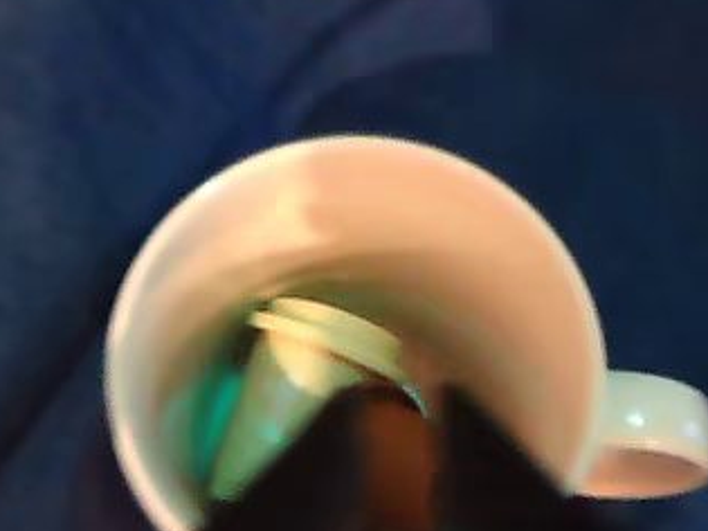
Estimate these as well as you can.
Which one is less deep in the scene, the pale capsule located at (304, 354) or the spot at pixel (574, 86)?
pale capsule located at (304, 354)

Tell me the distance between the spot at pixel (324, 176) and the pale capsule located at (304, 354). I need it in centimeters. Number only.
3.3

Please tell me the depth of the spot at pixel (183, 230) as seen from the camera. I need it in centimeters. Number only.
17.2

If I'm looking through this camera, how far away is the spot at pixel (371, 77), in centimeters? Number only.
25.4

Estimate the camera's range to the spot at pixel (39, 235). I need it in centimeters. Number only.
20.2

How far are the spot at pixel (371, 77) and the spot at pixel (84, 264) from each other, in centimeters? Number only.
9.0

